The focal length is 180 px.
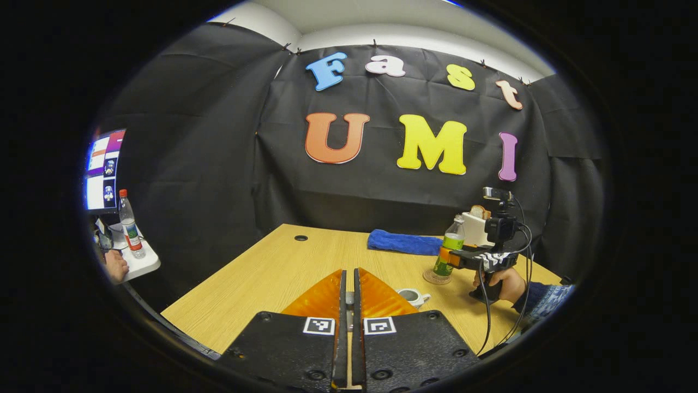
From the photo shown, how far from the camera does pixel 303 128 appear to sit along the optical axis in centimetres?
78.4

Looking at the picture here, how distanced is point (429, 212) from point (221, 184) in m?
0.948

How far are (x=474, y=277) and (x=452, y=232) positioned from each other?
21.1cm

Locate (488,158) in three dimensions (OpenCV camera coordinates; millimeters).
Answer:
(708, -239, 641)

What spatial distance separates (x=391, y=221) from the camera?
74.9 centimetres

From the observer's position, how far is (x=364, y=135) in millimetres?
753

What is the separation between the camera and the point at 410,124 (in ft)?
2.296

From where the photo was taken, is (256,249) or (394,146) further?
(394,146)

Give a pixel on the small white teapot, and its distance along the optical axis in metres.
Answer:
[413,297], 0.274 metres

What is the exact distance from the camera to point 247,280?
1.057 feet

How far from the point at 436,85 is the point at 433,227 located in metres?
0.856

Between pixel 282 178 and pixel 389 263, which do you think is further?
pixel 282 178

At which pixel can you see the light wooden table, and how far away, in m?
(262, 272), 0.373 m

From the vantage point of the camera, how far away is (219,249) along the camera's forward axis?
632 millimetres

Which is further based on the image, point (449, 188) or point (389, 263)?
point (449, 188)

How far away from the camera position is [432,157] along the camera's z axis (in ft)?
2.284

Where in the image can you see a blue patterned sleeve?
(543, 300)

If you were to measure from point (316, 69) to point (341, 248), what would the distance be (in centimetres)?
111.1

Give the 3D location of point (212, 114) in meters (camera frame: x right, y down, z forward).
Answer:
(-0.603, -0.433, 0.509)

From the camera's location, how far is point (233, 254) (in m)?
0.697
